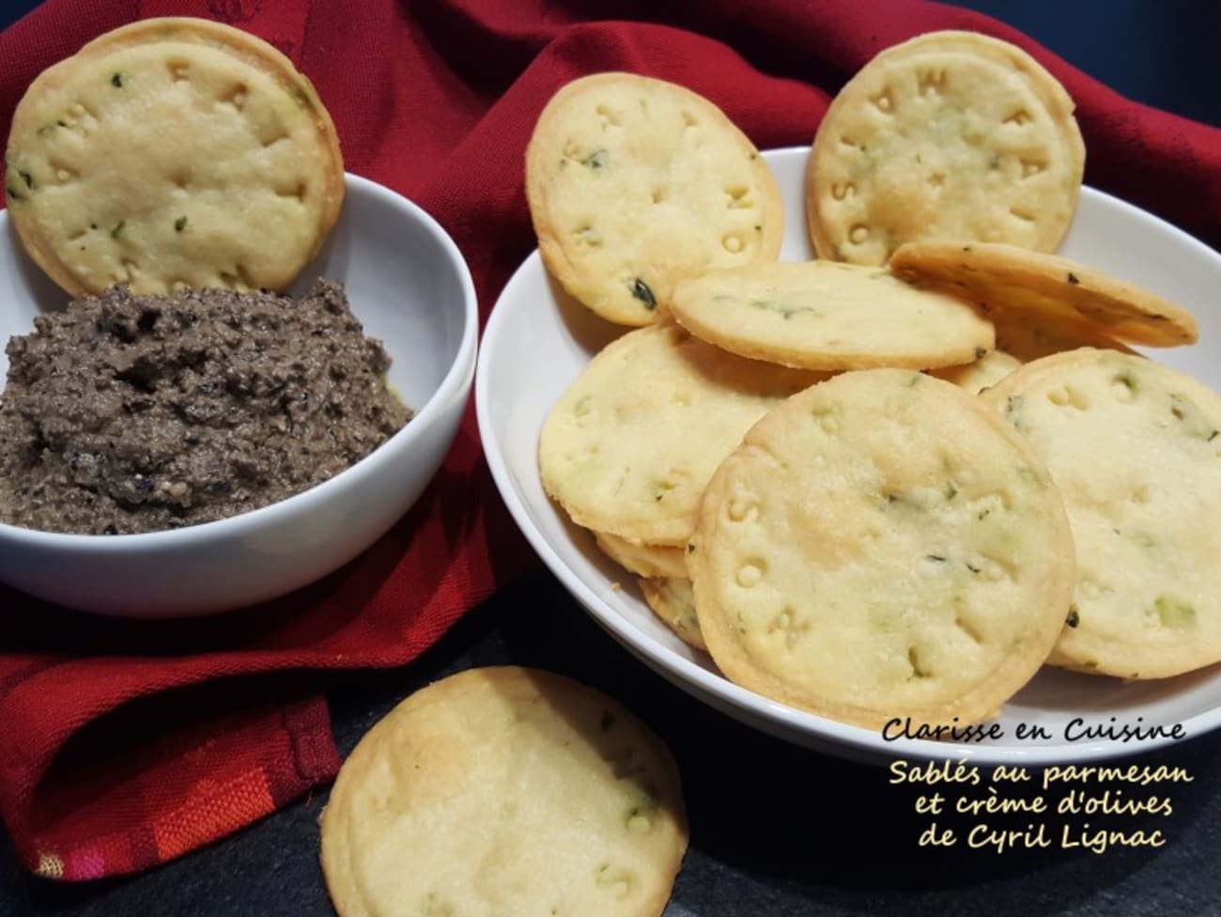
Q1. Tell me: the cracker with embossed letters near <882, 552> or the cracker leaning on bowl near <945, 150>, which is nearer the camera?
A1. Should be the cracker with embossed letters.

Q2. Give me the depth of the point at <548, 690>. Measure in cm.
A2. It's about 28.8 cm away.

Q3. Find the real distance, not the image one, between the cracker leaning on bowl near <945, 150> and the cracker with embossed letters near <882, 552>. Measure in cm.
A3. 10.6 cm

